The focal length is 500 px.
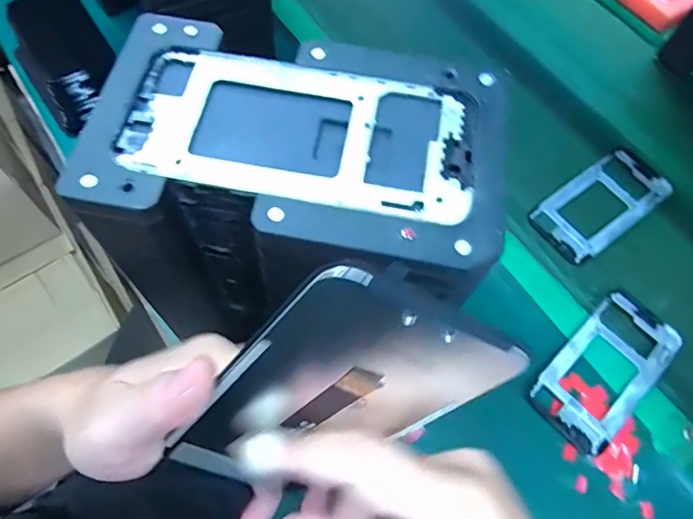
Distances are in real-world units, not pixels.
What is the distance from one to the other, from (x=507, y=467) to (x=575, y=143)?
0.38 m

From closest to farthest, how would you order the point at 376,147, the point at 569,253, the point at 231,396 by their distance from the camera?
the point at 231,396 → the point at 376,147 → the point at 569,253

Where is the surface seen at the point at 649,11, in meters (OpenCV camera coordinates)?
(0.389, -0.320, 0.668)

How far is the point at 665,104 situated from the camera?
0.66 m

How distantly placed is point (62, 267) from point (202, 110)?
0.69 m

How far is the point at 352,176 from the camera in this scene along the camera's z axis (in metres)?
0.22

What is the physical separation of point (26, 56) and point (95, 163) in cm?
56.9

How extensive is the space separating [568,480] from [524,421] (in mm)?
57

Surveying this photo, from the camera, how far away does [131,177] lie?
0.686ft

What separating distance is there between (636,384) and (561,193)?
0.21 metres

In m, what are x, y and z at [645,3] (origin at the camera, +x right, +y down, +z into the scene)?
(0.386, -0.332, 0.670)

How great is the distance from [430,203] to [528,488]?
324 mm

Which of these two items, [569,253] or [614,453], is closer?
[614,453]

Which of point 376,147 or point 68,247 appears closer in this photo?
point 376,147

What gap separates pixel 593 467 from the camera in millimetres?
434

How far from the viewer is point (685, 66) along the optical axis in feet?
2.07

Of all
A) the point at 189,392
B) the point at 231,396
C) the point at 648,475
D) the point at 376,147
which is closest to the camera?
the point at 189,392

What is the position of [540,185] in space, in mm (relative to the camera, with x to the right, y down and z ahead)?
(210, -81, 559)

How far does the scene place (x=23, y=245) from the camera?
2.471 feet

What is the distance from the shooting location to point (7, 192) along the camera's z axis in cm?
64.1

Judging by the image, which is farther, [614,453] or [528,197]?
[528,197]

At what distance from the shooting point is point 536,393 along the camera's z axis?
0.45 meters

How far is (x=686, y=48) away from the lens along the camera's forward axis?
62.3cm
